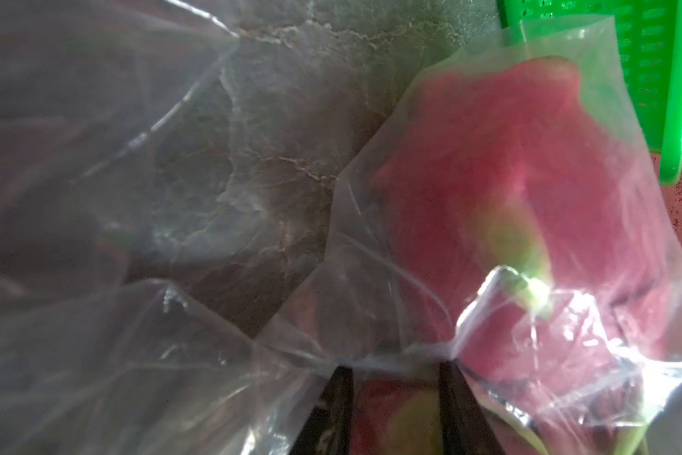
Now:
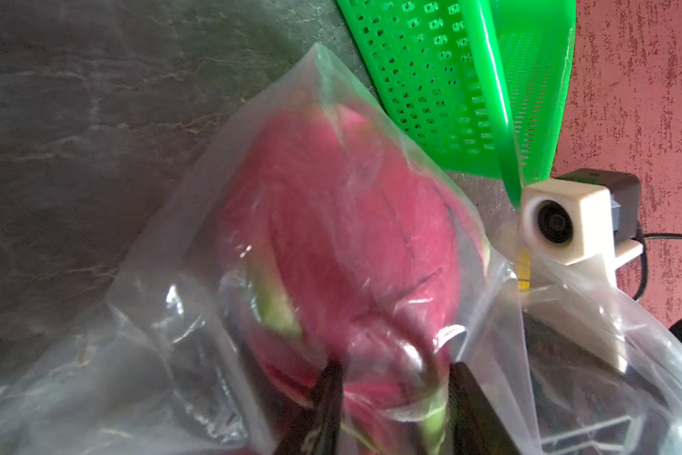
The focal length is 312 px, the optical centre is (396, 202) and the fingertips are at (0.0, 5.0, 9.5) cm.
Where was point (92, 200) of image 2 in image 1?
[301, 94]
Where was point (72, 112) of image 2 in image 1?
[296, 2]
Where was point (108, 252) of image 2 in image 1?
[307, 148]
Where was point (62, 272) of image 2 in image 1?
[276, 157]
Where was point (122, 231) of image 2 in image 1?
[318, 131]
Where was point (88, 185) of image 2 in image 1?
[300, 78]
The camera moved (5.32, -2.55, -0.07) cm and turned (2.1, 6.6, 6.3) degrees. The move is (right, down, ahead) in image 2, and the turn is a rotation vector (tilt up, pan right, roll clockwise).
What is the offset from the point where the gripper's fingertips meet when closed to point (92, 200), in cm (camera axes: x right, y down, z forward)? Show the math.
Match in image 1: (301, 94)
Lens distortion: small
Corrected for the turn = (301, 94) rotated by (-2.1, -6.6, -6.3) degrees = (250, 115)
Shift in x = 250 - 92 = 158 px
Pixels from centre = 250 - 396 = -146 px
Depth = (focal length * move right - pixels from centre * move ahead) / shift = (312 * 5.32 - (-146) * (-0.07)) / 158 = (1659.84 - 10.22) / 158 = 1649.62 / 158 = 10.4 cm
Right of the camera = (x - centre x) * depth / focal length = (92 - 396) * 10.4 / 312 = -10.1 cm
Down from the camera = (y - centre y) * depth / focal length = (200 - 202) * 10.4 / 312 = -0.1 cm
Offset = (right, down, depth) - fingertips = (-10.1, -0.1, 10.4) - (0.0, 5.0, 9.5) = (-10.1, -5.1, 0.9) cm
Is that point where the fingertips would close? no
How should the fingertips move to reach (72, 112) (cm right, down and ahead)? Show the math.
Match in image 1: (296, 2)
Lens distortion: small
Corrected for the turn = (296, 2) rotated by (-2.1, -6.6, -6.3) degrees = (236, 23)
Shift in x = 236 - 72 = 164 px
Pixels from centre = 236 - 396 = -160 px
Depth = (focal length * move right - pixels from centre * move ahead) / shift = (312 * 5.32 - (-160) * (-0.07)) / 164 = (1659.84 - 11.2) / 164 = 1648.64 / 164 = 10.1 cm
Right of the camera: about -10.6 cm
Down from the camera: about -2.8 cm
Offset = (right, down, depth) - fingertips = (-10.6, -2.8, 10.1) - (0.0, 5.0, 9.5) = (-10.6, -7.8, 0.6) cm
Is that point where the fingertips would close? no
